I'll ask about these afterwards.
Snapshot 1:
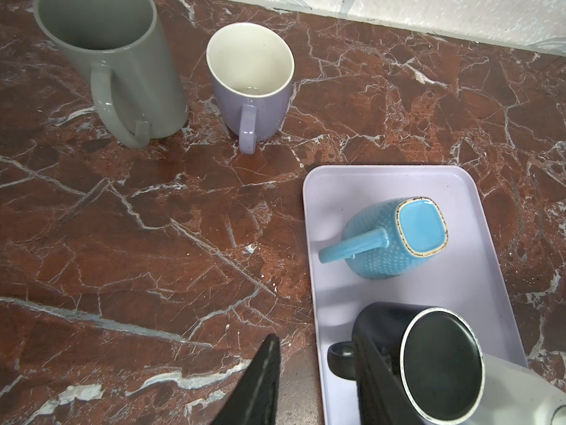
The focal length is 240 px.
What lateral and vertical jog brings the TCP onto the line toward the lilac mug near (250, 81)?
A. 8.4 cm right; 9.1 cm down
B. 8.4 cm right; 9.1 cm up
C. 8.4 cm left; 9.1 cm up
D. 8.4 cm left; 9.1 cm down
C
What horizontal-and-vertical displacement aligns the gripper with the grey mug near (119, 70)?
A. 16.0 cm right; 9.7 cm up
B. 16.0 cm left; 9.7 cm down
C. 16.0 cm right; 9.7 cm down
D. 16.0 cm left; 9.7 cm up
D
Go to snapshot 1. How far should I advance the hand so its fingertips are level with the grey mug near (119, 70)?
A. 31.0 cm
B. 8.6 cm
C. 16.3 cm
C
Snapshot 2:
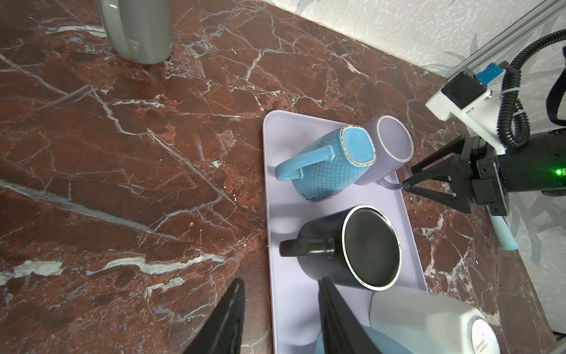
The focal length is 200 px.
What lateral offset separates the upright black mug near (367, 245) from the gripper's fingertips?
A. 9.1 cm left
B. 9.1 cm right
B
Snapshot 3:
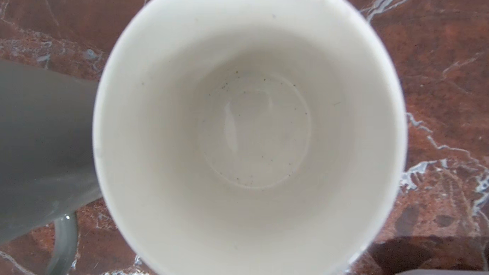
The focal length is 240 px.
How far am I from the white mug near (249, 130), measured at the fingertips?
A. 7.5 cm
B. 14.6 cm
A
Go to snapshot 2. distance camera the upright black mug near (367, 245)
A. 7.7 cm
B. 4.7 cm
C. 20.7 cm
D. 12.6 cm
C
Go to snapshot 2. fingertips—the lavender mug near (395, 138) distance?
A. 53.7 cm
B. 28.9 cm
B
